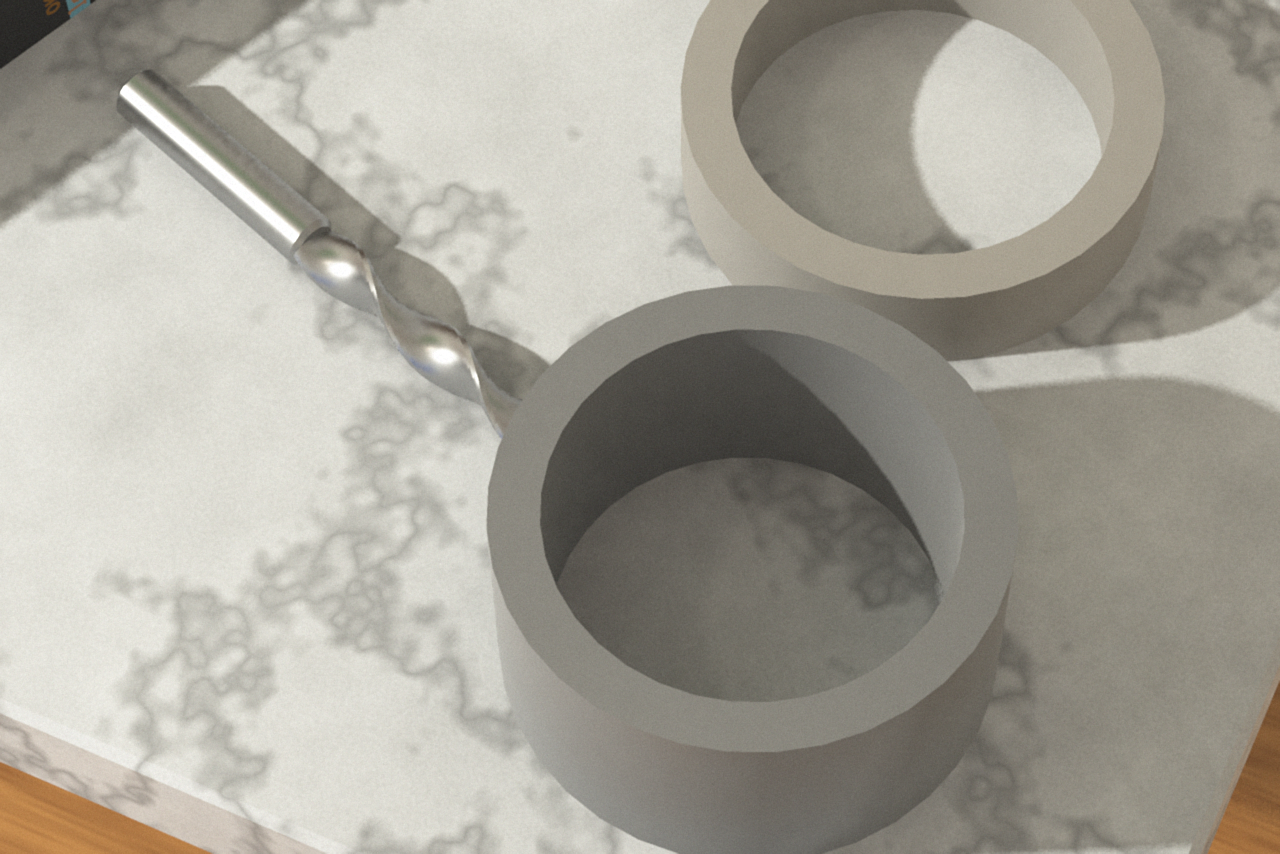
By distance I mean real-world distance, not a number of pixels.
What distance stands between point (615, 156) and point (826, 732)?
6.47 inches

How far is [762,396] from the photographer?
711 mm

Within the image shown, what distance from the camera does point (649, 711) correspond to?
651 mm

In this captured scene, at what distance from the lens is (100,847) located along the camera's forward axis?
136.1cm

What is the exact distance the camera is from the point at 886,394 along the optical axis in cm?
69.1

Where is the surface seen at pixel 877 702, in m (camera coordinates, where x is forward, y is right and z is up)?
(0.652, 0.041, -0.048)

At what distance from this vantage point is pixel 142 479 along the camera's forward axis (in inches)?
28.77

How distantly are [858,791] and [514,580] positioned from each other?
72 millimetres

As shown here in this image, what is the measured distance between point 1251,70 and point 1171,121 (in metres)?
0.021

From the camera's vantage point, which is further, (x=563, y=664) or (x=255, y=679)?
(x=255, y=679)

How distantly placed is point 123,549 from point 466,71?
0.129 m

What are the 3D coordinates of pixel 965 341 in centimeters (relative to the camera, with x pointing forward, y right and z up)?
(73.6, 6.4, 1.7)

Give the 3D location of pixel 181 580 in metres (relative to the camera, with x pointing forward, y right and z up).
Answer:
(0.720, -0.088, -0.029)

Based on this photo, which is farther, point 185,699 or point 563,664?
point 185,699

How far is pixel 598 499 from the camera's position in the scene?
0.719 m

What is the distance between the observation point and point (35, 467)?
2.403 feet

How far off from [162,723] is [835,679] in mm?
127

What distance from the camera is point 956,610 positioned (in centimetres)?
66.1

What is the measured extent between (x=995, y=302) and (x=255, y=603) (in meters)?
0.154

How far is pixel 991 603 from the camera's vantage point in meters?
0.661
